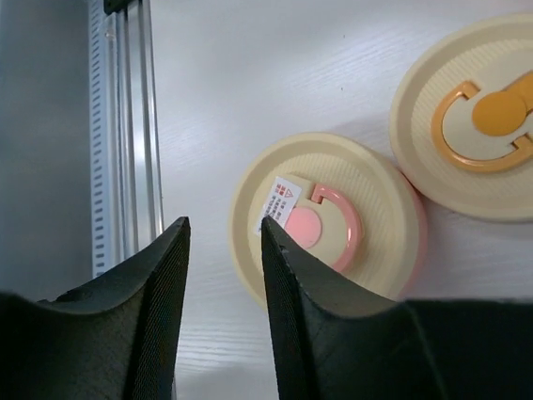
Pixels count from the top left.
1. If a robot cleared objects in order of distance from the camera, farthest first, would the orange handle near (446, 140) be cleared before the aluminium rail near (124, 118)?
no
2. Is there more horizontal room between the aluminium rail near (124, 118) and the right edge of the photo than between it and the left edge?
yes
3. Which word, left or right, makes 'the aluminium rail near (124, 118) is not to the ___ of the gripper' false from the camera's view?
left
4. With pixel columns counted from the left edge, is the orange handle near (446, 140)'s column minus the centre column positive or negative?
positive
